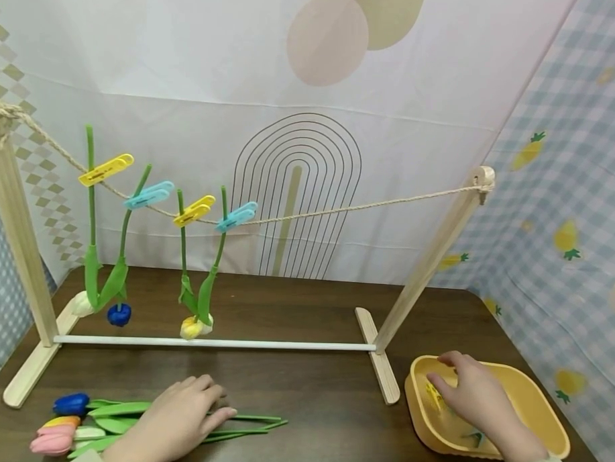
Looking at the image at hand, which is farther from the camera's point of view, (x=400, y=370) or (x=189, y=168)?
(x=400, y=370)

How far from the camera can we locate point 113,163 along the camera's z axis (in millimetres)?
305

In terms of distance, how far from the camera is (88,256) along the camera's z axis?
0.393 m

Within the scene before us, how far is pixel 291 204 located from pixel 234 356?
339mm

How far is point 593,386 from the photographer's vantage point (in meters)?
0.577

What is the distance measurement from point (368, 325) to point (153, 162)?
547 mm

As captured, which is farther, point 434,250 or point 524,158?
point 524,158

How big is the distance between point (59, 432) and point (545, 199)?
950mm

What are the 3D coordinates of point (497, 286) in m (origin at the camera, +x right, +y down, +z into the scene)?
(0.467, 0.150, 0.808)

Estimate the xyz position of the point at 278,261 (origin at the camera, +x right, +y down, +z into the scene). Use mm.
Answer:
(-70, 79, 749)

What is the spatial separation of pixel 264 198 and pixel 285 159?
10.0cm

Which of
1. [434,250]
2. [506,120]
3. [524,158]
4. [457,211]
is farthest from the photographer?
[524,158]

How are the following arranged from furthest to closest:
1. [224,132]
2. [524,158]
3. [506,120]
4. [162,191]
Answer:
1. [524,158]
2. [506,120]
3. [224,132]
4. [162,191]

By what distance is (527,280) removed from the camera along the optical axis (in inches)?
28.21

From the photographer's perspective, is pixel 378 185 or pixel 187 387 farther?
pixel 378 185

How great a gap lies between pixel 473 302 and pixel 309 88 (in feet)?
2.325

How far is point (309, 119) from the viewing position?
53.6cm

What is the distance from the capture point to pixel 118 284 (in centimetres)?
42.7

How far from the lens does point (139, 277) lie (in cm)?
71.3

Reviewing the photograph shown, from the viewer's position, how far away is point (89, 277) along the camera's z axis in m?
0.409

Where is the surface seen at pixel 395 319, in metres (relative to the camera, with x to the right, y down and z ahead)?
(0.152, 0.169, 0.560)

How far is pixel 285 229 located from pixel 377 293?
0.988ft

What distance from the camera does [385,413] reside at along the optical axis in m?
0.559
